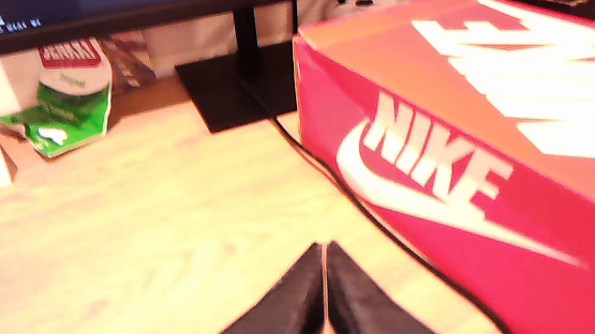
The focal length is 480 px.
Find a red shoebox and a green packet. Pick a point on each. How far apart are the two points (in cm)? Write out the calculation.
Red shoebox: pixel (479, 115), depth ~ 28.4 cm
Green packet: pixel (68, 118), depth ~ 51.9 cm
Offset in the image plane ~ 35.8 cm
Depth offset = 51.9 - 28.4 = 23.5 cm
Distance = sqrt(offset in the image plane**2 + depth offset**2) = sqrt(35.8**2 + 23.5**2) = 42.8 cm
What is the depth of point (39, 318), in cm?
31.6
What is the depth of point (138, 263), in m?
0.351
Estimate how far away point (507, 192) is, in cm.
25.5
